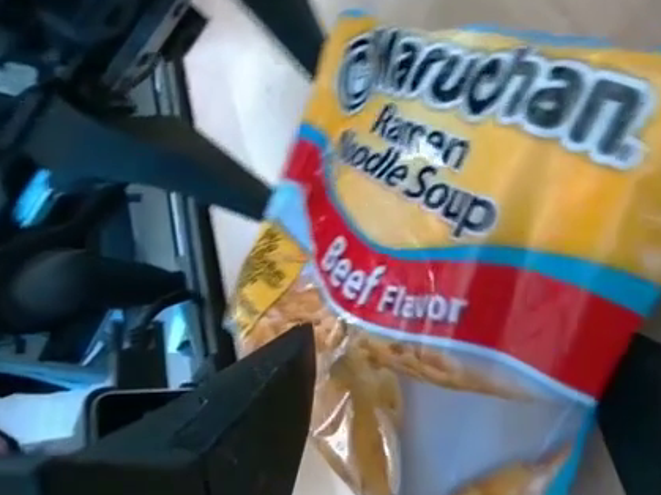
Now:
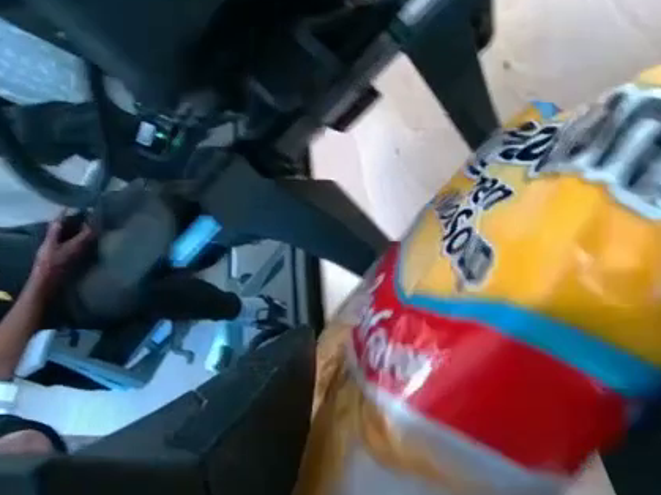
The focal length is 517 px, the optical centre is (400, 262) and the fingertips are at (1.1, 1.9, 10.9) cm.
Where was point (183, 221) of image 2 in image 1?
[17, 177]
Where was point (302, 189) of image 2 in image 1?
[139, 127]
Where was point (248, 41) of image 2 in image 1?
out of view
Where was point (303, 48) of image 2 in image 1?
out of view
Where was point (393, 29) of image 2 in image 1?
out of view
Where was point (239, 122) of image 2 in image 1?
[46, 59]
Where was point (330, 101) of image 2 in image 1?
[149, 27]
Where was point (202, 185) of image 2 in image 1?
[21, 132]
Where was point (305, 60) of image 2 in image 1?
out of view
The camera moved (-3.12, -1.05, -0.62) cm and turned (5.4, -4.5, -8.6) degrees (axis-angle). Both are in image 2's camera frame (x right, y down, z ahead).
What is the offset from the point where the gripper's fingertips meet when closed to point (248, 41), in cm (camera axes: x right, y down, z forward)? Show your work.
Match in image 1: out of view, so can't triangulate
Depth by eye: about 14.0 cm
Right of the camera = (x - centre x) * depth / focal length = (248 - 400) * 14.0 / 517 = -4.1 cm
Down from the camera = (y - centre y) * depth / focal length = (41 - 262) * 14.0 / 517 = -6.0 cm
From the fingertips = (right, down, depth) - fingertips = (-4.1, -6.0, 14.0) - (1.1, 1.9, 10.9) = (-5.2, -7.9, 3.1) cm
Would closing now pinch that exact spot? no
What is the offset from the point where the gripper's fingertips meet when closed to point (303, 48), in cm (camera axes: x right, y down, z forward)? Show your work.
Match in image 1: out of view, so can't triangulate
Depth by eye: about 14.3 cm
Right of the camera = (x - centre x) * depth / focal length = (303 - 400) * 14.3 / 517 = -2.7 cm
Down from the camera = (y - centre y) * depth / focal length = (48 - 262) * 14.3 / 517 = -5.9 cm
From the fingertips = (right, down, depth) - fingertips = (-2.7, -5.9, 14.3) - (1.1, 1.9, 10.9) = (-3.8, -7.8, 3.4) cm
Would closing now pinch that exact spot? no
